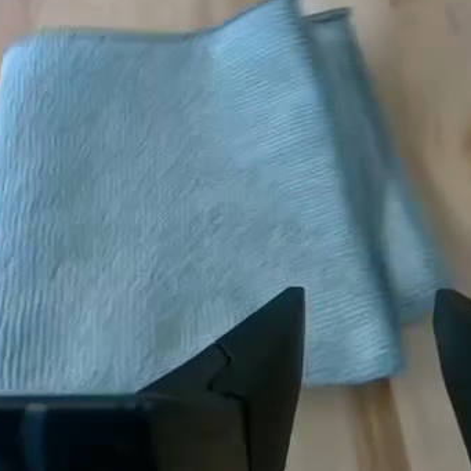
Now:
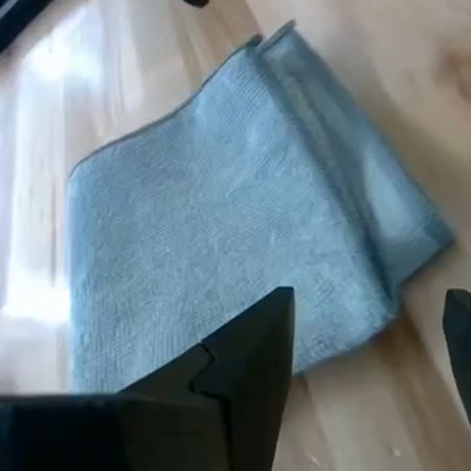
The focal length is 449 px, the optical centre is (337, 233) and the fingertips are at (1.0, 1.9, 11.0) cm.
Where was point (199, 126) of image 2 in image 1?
[214, 68]
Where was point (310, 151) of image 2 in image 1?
[339, 162]
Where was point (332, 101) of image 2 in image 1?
[367, 121]
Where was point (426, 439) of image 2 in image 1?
out of view
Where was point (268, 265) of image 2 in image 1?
[268, 262]
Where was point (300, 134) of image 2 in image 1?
[333, 140]
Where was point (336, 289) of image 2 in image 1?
[344, 320]
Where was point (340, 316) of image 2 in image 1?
[345, 349]
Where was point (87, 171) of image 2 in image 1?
[56, 48]
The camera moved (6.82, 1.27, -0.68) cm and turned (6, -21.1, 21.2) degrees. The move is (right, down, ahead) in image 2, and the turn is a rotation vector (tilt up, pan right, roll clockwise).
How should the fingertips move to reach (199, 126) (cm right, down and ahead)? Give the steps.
In image 1: (214, 68)
Lens distortion: small
Without the rotation = (214, 68) rotated by (-6, 21.1, -21.2) degrees = (341, 147)
Parallax in x = 341 - 199 = 142 px
Pixels from centre = 341 - 337 = 4 px
Depth = (focal length * move right - pixels from centre * move ahead) / parallax = (449 * 6.82 - 4 * (-0.68)) / 142 = (3062.18 - (-2.72)) / 142 = 3064.9 / 142 = 21.6 cm
Right of the camera = (x - centre x) * depth / focal length = (199 - 337) * 21.6 / 449 = -6.6 cm
Down from the camera = (y - centre y) * depth / focal length = (126 - 233) * 21.6 / 449 = -5.1 cm
Offset = (right, down, depth) - fingertips = (-6.6, -5.1, 21.6) - (1.0, 1.9, 11.0) = (-7.6, -7.0, 10.6) cm
Would closing now pinch that exact spot? no
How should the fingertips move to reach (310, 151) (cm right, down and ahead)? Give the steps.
In image 1: (339, 162)
Lens distortion: small
Without the rotation = (339, 162) rotated by (-6, 21.1, -21.2) degrees = (488, 179)
Parallax in x = 488 - 310 = 178 px
Pixels from centre = 488 - 337 = 151 px
Depth = (focal length * move right - pixels from centre * move ahead) / parallax = (449 * 6.82 - 151 * (-0.68)) / 178 = (3062.18 - (-102.68)) / 178 = 3164.86 / 178 = 17.8 cm
Right of the camera = (x - centre x) * depth / focal length = (310 - 337) * 17.8 / 449 = -1.1 cm
Down from the camera = (y - centre y) * depth / focal length = (151 - 233) * 17.8 / 449 = -3.3 cm
Offset = (right, down, depth) - fingertips = (-1.1, -3.3, 17.8) - (1.0, 1.9, 11.0) = (-2.1, -5.2, 6.8) cm
Would closing now pinch that exact spot? no
